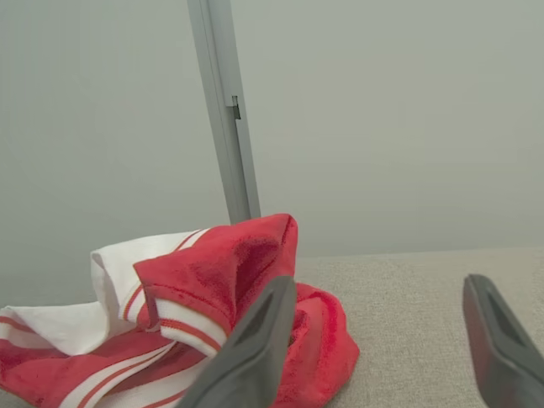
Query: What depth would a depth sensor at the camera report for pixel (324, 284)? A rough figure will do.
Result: 0.38 metres.
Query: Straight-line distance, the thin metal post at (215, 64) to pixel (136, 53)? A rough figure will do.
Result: 0.12 metres.
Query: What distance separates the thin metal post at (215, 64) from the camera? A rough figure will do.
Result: 0.69 metres.
